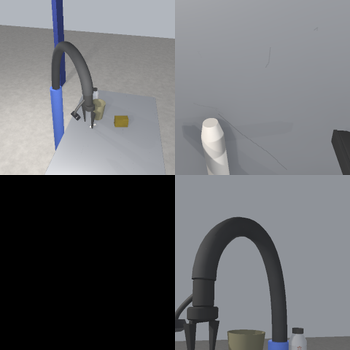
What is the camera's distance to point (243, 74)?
11.2 centimetres

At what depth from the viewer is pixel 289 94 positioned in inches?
4.62

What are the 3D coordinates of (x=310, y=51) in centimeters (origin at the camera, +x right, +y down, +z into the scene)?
(1.8, -1.4, 10.7)

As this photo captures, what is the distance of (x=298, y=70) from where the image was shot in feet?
0.365

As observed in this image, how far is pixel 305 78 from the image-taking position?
113 mm

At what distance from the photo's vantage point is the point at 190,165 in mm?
139

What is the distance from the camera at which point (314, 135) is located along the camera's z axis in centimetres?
12.9

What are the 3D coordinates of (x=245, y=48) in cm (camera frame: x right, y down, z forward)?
(-0.7, -1.5, 10.6)

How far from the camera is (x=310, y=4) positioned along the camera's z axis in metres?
0.098

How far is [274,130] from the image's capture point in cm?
12.7

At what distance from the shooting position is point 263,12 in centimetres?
9.9

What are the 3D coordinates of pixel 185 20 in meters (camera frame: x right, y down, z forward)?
(-0.028, -0.024, 0.100)
